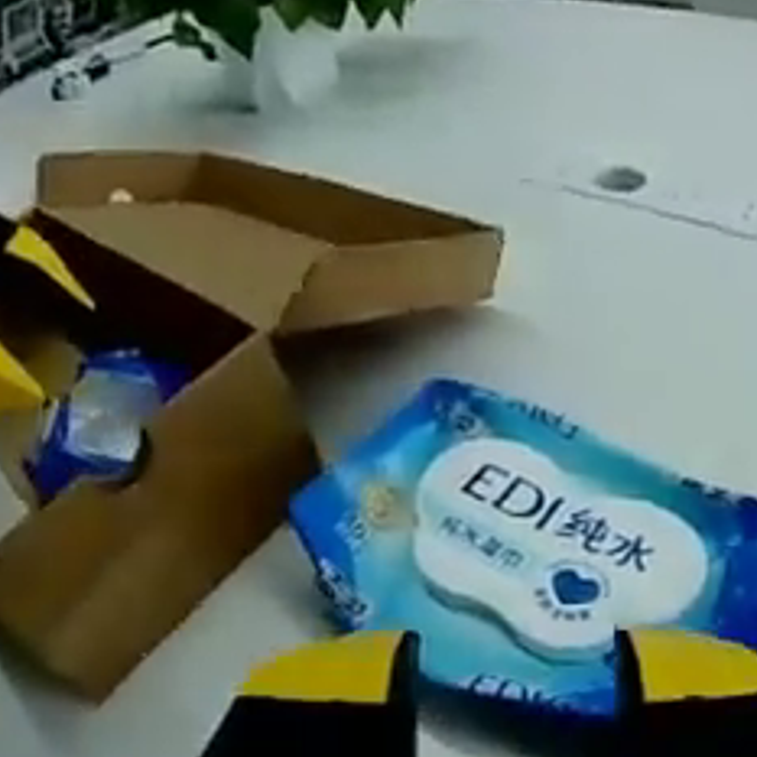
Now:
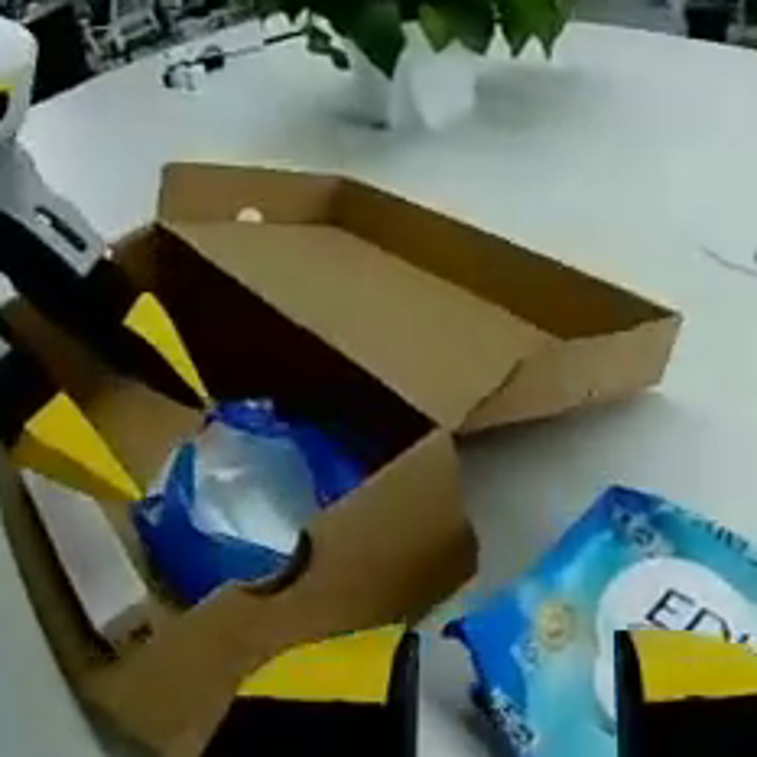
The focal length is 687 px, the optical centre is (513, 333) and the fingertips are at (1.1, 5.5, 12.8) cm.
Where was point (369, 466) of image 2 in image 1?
[198, 372]
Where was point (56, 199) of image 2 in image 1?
out of view
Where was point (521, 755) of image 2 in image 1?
[354, 624]
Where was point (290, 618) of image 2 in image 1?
[142, 513]
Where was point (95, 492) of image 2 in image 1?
out of view
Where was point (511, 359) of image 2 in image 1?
[308, 264]
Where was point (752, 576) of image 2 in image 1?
[566, 448]
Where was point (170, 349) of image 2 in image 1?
[49, 264]
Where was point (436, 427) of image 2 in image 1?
[255, 332]
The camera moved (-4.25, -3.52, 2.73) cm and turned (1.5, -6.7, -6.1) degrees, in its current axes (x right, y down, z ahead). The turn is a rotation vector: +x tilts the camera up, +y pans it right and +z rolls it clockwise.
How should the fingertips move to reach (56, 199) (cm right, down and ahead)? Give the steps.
In image 1: out of view, so can't triangulate
Depth by eye ≈ 22.1 cm
Right of the camera ≈ -17.8 cm
Down from the camera ≈ -5.2 cm
From the fingertips = (right, down, depth) − fingertips = (-17.8, -5.2, 22.1) − (1.1, 5.5, 12.8) = (-18.9, -10.7, 9.3) cm
Between the fingers? no
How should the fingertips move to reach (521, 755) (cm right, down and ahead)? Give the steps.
In image 1: (354, 624)
Lens distortion: too large to triangulate
Depth by eye ≈ 19.0 cm
Right of the camera ≈ 0.3 cm
Down from the camera ≈ 13.6 cm
From the fingertips = (right, down, depth) − fingertips = (0.3, 13.6, 19.0) − (1.1, 5.5, 12.8) = (-0.8, 8.1, 6.2) cm
Between the fingers? no
